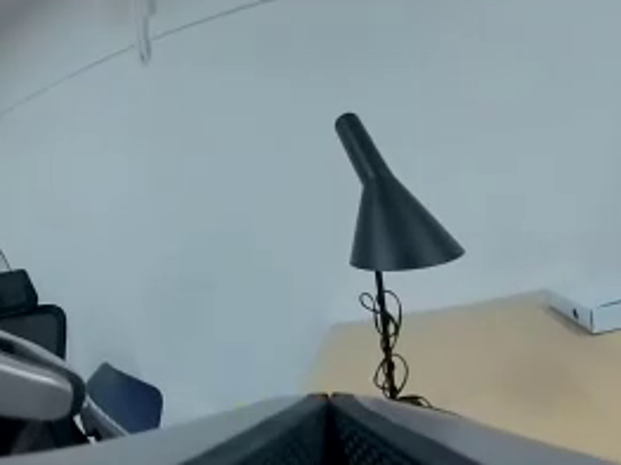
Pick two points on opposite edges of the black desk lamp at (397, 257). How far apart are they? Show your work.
Real size ≈ 13.4 cm
Edges: (350, 263), (460, 251)
Size in the image = √((460 − 350)² + (263 − 251)²) = 111 px
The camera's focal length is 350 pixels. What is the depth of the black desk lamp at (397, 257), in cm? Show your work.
Depth = focal length × real size ÷ size in the image = 350 × 13.4 ÷ 111 = 42.3 cm
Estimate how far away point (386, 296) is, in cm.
131.1
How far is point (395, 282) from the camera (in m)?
1.311
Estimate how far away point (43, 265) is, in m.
1.556
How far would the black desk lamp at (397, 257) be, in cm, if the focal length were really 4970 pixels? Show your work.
Depth = focal length × real size ÷ size in the image = 4970 × 13.4 ÷ 111 = 600.0 cm
